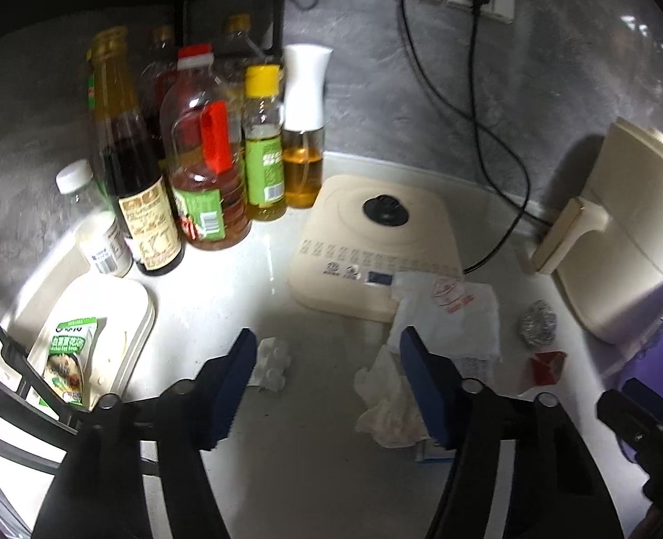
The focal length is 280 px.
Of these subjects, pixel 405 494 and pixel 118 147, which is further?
pixel 118 147

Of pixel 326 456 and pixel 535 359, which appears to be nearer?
pixel 326 456

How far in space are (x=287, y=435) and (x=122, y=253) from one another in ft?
0.82

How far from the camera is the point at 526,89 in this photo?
0.815ft

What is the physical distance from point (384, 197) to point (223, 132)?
19.4 cm

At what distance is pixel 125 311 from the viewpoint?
0.21 meters

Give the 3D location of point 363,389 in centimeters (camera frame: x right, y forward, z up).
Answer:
(2.5, 20.3, -9.4)

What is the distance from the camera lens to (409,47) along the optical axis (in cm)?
25.6

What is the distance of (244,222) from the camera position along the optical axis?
0.31 metres

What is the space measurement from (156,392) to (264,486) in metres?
0.11

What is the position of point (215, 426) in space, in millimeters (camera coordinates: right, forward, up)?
(-33, 65, -44)

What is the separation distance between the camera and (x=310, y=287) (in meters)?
0.24

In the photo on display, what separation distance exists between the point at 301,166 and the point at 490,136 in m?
0.27

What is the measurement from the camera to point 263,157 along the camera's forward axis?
282mm

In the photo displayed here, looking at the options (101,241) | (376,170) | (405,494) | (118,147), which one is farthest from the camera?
(376,170)

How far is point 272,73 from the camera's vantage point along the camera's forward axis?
0.23 metres

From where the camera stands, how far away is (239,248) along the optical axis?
1.002ft

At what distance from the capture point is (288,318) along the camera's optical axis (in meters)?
0.25

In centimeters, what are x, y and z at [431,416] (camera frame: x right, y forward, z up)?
(3.1, 7.5, -4.6)

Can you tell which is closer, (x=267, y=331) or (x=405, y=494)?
(x=405, y=494)

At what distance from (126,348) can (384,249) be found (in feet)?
0.86

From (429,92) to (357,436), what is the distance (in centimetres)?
38.6

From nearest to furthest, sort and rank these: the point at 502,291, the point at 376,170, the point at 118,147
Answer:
the point at 118,147 → the point at 502,291 → the point at 376,170
